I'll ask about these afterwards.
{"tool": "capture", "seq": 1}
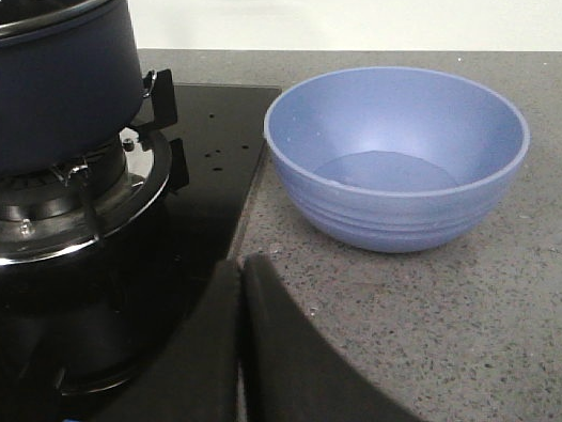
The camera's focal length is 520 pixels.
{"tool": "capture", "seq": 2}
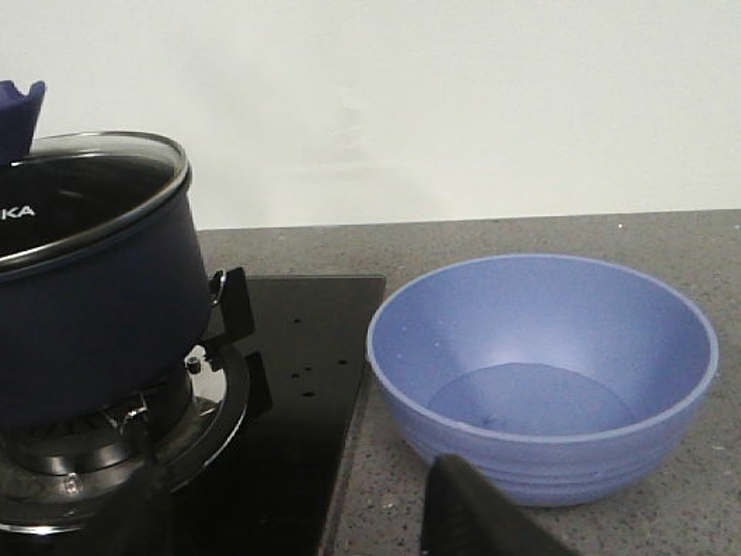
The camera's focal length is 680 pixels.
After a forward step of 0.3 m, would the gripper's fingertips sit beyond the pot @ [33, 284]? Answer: yes
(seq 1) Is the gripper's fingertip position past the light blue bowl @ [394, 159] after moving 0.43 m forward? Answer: yes
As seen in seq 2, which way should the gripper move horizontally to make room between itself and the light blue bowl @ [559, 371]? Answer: left
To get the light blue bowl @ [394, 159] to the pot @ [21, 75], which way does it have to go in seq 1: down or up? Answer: up
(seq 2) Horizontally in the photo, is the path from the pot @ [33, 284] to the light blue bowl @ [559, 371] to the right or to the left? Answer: right
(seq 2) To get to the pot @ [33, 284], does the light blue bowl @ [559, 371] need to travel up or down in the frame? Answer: up
